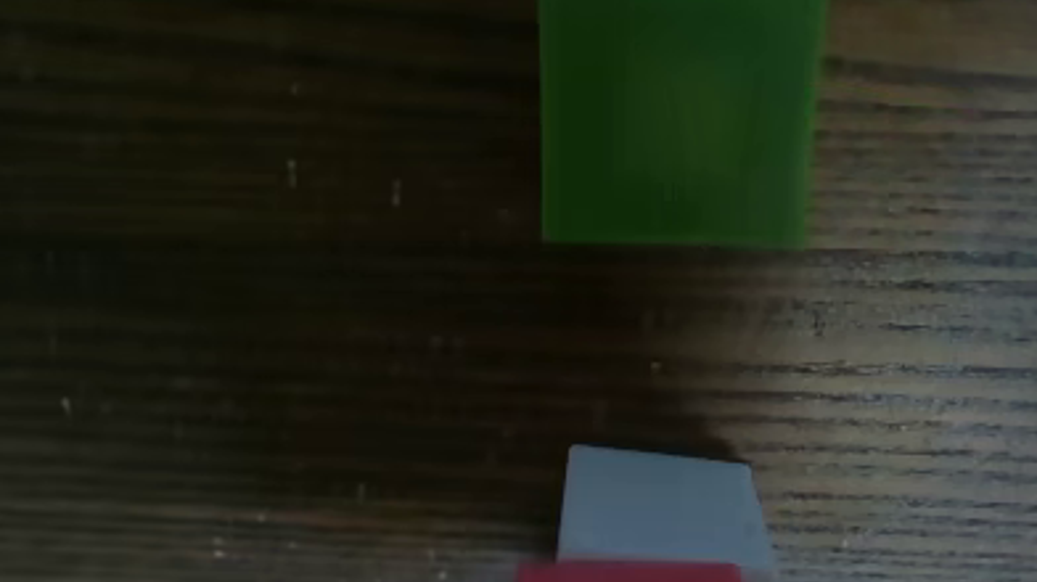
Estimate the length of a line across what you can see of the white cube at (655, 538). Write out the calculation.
Real size ≈ 2.5 cm
Opposite edges: (560, 525), (773, 556)
Size in pixels = sqrt((773 - 560)^2 + (556 - 525)^2) = 215 px
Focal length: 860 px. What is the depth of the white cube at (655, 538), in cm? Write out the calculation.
Distance = focal length * real size / size in pixels = 860 * 2.5 / 215 = 10.0 cm
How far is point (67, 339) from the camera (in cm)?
11.4
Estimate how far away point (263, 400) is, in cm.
11.8
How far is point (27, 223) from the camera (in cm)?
10.9
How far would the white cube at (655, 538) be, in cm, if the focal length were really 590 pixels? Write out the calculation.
Distance = focal length * real size / size in pixels = 590 * 2.5 / 215 = 6.9 cm
